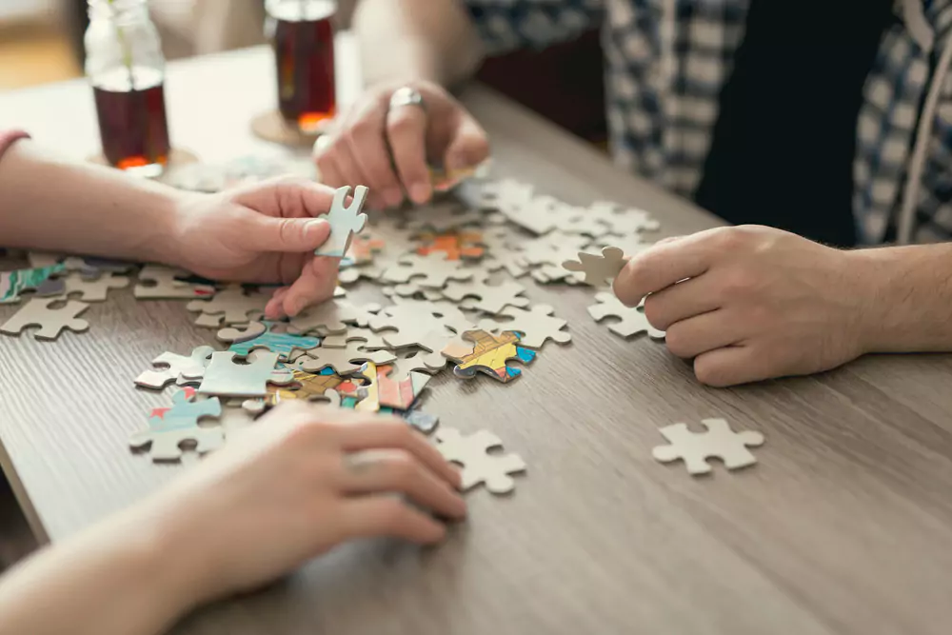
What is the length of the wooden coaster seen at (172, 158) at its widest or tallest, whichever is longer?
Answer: 9.0 centimetres
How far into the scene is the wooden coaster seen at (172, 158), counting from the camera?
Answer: 116.5 centimetres
